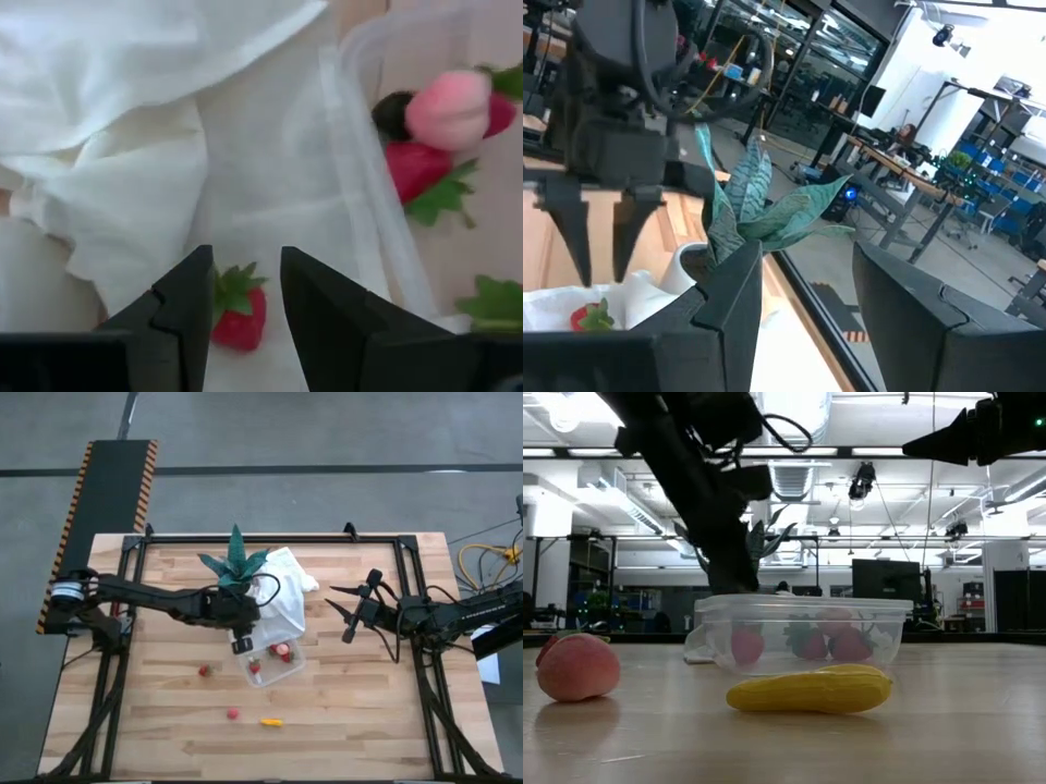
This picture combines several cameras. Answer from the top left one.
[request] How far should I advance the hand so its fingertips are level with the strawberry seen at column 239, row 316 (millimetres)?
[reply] 34
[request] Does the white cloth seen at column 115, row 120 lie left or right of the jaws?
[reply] left
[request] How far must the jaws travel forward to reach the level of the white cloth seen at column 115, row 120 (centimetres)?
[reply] 6.0
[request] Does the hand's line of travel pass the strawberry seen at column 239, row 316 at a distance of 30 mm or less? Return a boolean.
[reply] False
